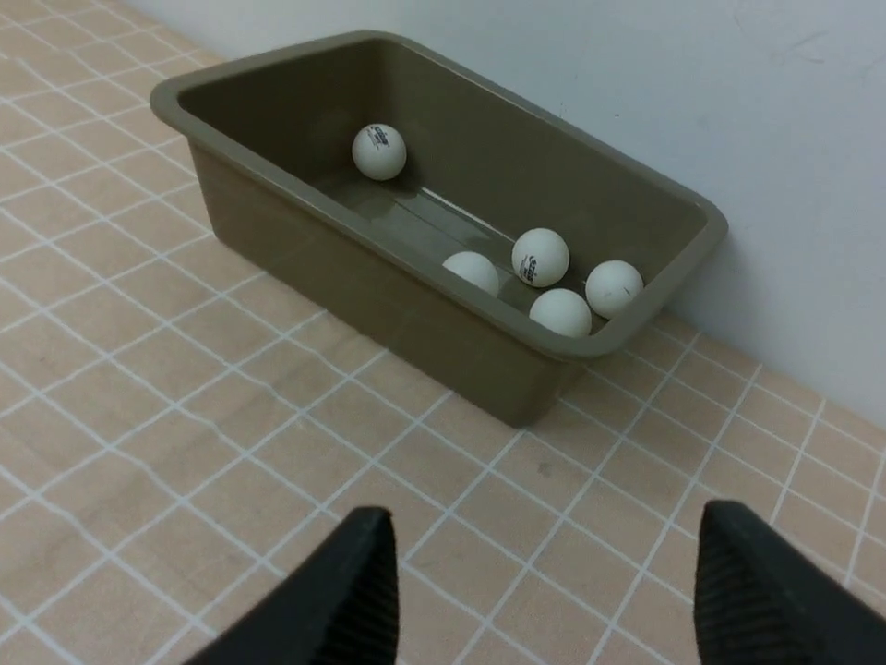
If the box seen at (x=353, y=236) were laid flat and centered on top of the ball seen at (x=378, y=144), would it overhang the edges? Return JSON.

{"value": "yes"}

With only a small cloth at hand, which would be harder to cover completely, the ball or the box seen at (x=353, y=236)? Return JSON.

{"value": "the box"}

